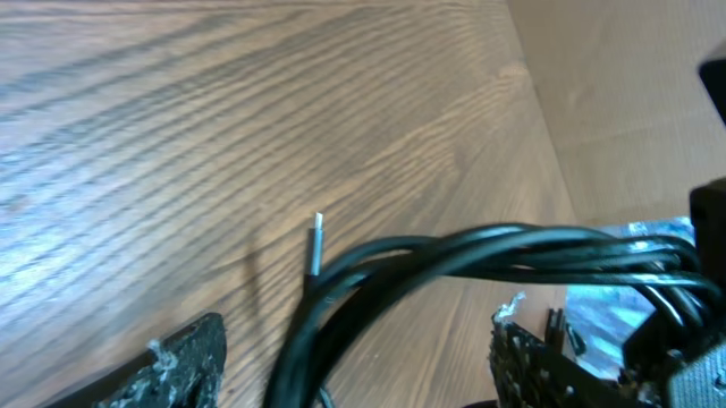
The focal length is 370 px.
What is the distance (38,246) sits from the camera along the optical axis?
0.421 feet

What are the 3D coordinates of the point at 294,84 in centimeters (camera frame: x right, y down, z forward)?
(-4.6, -7.9, 24.2)

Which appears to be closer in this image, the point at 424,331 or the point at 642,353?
the point at 642,353

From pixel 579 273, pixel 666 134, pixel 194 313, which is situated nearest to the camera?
pixel 579 273

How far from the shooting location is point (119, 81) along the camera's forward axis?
0.524ft

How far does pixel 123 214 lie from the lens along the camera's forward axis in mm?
151

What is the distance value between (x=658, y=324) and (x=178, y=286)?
183mm

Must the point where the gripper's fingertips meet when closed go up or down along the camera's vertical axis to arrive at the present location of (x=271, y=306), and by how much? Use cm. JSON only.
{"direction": "down", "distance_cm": 2.1}

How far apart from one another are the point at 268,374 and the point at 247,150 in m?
0.119

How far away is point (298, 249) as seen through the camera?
8.60 inches

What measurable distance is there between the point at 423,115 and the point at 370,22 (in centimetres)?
10.3

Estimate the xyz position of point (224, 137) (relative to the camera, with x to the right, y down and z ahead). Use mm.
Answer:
(-74, -35, 194)

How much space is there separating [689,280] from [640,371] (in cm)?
3.4

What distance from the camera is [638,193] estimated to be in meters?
0.803

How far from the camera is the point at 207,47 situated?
196 mm

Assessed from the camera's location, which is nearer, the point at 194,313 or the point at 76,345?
the point at 76,345

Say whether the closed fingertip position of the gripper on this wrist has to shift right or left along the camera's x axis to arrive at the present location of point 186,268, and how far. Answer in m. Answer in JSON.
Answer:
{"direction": "left", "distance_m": 0.080}

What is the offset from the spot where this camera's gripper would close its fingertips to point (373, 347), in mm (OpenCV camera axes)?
(8, 64, 157)

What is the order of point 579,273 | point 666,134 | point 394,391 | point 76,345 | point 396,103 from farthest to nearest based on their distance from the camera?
1. point 666,134
2. point 396,103
3. point 394,391
4. point 76,345
5. point 579,273

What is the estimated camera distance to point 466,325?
1.189ft

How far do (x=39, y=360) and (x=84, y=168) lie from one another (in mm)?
70

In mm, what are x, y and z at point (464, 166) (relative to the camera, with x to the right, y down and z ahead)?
(118, -45, 433)

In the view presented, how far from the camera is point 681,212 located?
30.65 inches

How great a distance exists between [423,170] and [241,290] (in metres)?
0.221

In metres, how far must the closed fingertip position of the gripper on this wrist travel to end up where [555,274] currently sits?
0.058

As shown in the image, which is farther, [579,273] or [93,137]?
[93,137]

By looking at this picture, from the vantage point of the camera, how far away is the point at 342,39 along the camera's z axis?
0.965 ft
